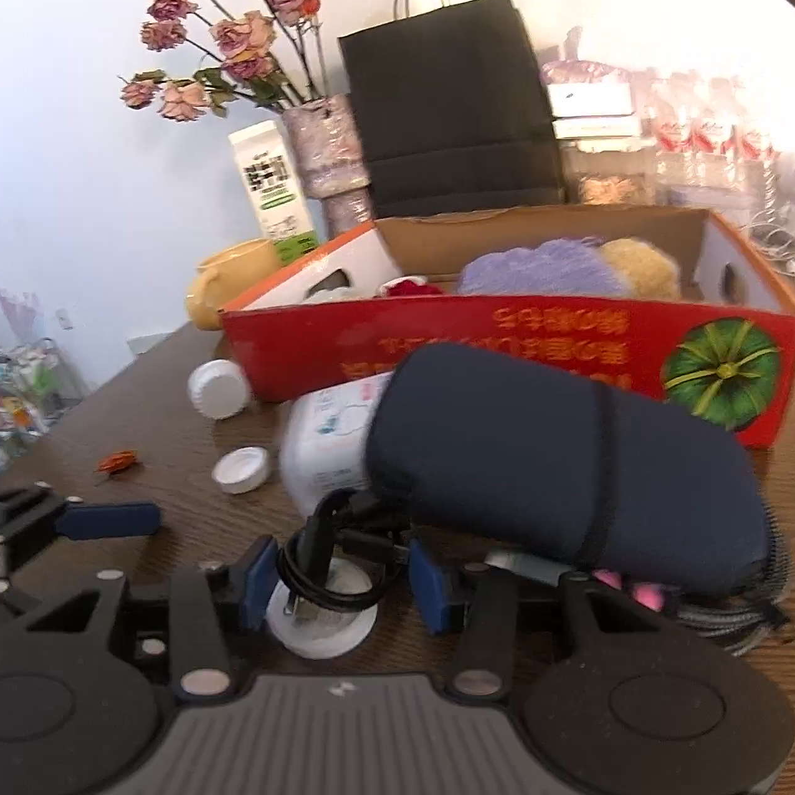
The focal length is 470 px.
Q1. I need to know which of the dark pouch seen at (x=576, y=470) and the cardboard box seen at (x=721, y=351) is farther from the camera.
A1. Probably the cardboard box.

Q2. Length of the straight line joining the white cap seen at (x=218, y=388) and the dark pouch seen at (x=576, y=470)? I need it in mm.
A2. About 244 mm, straight-line.

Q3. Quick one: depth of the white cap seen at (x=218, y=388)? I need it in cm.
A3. Its depth is about 30.4 cm.

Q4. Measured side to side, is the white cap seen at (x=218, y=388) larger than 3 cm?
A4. yes

